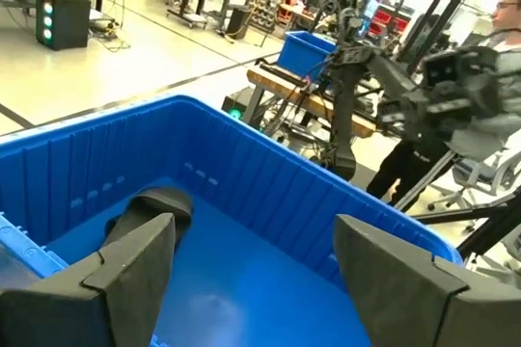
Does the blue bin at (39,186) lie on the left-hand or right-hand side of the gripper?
left

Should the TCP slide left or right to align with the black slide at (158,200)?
left

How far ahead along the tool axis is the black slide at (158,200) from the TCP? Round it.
0.35 m

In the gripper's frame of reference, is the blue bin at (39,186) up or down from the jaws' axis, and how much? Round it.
down: 0.10 m

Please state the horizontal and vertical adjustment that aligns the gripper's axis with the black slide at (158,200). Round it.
left: 0.13 m, then down: 0.15 m

